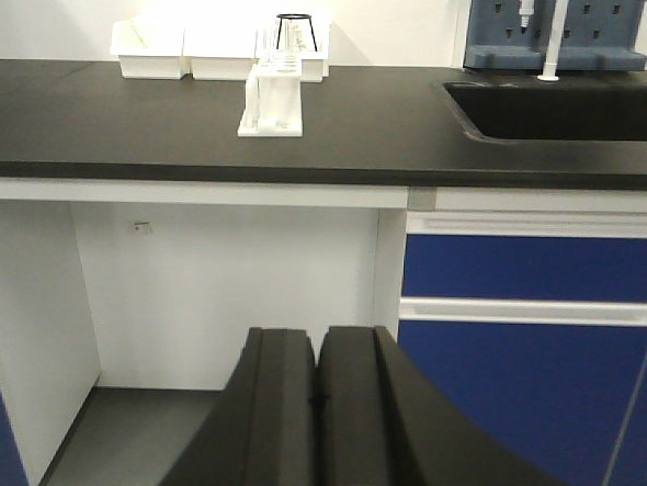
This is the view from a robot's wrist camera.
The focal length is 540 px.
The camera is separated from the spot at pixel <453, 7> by 1.3 metres.
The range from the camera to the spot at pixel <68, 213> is 1.2 metres.
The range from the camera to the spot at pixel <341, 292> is 1.2 metres.
